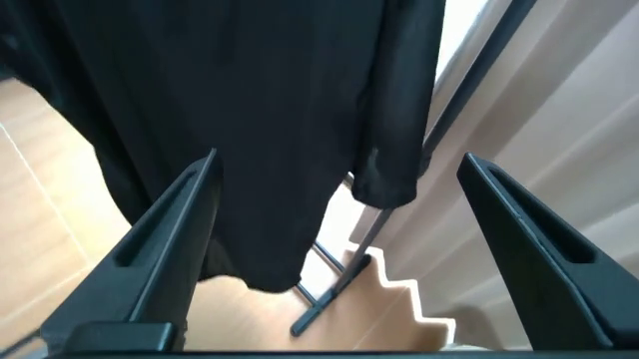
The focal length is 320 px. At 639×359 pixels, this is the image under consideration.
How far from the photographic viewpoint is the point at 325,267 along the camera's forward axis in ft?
4.094

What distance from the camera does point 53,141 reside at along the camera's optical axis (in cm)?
136.5

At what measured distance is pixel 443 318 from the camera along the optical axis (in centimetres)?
112.7

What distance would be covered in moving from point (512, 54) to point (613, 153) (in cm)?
21.3

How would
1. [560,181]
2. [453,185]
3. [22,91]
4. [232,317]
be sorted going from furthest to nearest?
[22,91] → [232,317] → [453,185] → [560,181]

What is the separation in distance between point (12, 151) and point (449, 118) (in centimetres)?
171.0

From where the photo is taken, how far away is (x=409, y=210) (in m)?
1.001

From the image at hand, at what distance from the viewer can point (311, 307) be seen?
113.9 cm

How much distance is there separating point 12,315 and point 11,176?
57.1 cm

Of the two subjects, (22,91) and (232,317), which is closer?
(232,317)

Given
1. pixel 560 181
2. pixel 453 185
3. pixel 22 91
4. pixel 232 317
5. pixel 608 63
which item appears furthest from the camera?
pixel 22 91

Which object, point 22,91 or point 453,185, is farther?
point 22,91

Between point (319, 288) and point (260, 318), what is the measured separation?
238 mm

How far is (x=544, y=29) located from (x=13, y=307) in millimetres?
1562

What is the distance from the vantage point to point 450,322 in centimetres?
116.3

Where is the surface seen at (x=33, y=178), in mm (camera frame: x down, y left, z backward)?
(-22, 1150, -1262)

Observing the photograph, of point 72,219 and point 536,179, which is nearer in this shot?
point 536,179

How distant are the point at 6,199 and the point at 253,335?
3.538 ft

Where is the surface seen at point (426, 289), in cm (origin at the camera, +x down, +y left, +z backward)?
(37.9, -38.0, -113.6)

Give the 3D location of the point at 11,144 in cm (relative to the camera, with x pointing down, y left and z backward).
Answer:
(-16.8, 130.6, -132.9)

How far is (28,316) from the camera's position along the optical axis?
39.88 inches

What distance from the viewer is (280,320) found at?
112.2 cm

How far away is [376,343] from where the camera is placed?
44.27 inches
